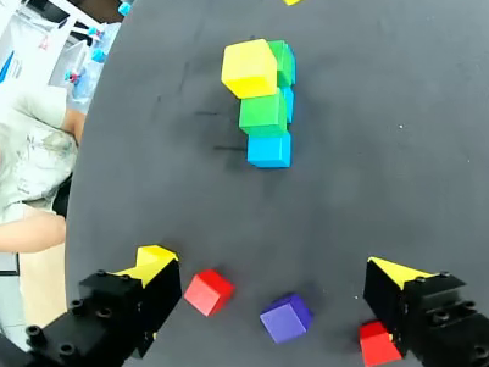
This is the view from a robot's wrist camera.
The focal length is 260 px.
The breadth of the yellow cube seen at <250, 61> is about 3.7 centimetres.
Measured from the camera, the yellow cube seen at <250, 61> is 16.0 centimetres away.
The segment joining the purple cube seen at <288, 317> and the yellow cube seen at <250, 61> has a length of 19.0 centimetres.
